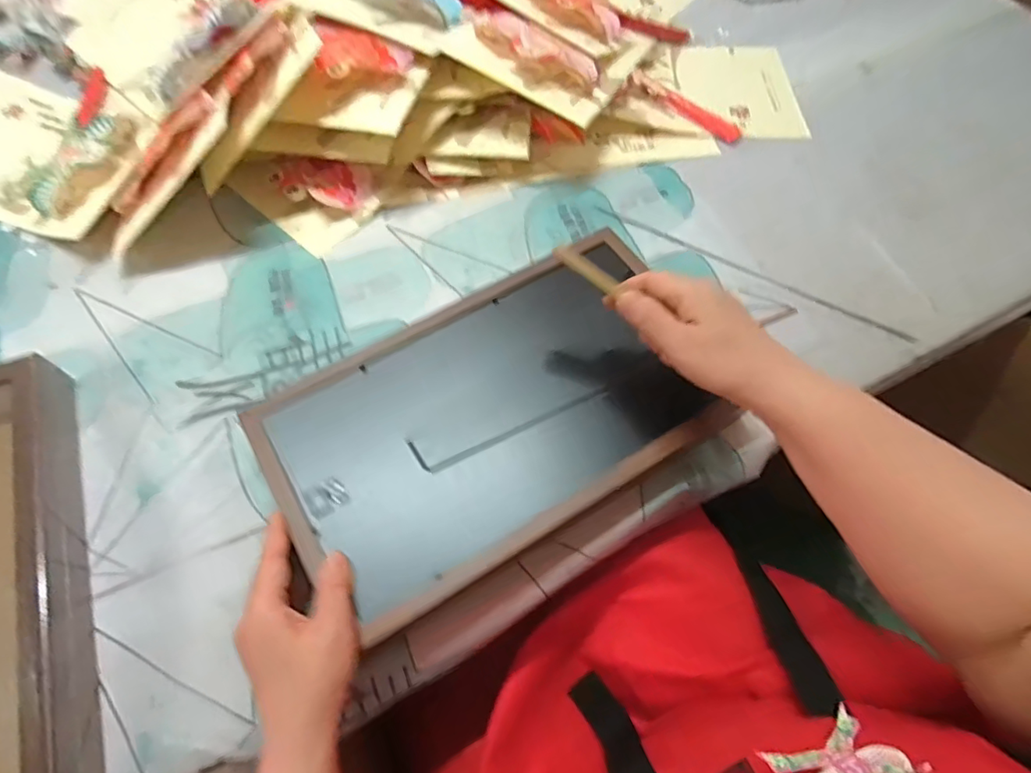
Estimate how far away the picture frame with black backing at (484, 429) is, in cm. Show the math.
Edge pixels: (294, 549), (637, 334)
Physical span ~ 31.1 cm
Apparent span = sqrt((637 - 294)**2 + (549 - 334)**2) = 405 px
Focal length ~ 540 px
Distance from the camera = focal length * physical span / apparent span = 540 * 31.1 / 405 = 41.5 cm
